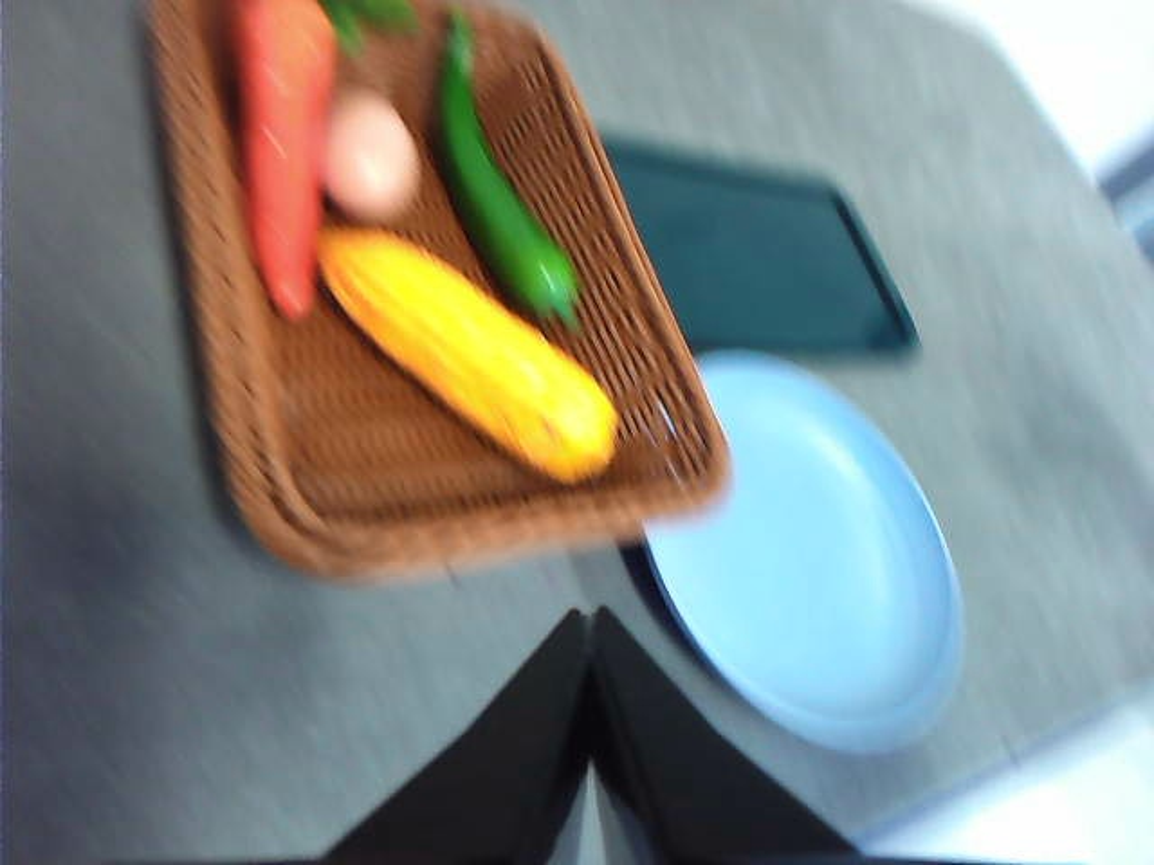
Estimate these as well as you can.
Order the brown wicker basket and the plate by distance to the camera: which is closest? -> The brown wicker basket sits closer.
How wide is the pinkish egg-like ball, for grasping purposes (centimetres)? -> I'd estimate 3.9cm.
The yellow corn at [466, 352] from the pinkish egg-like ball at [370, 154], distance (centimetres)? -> roughly 10.6cm
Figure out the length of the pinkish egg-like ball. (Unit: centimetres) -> My estimate is 5.6cm.
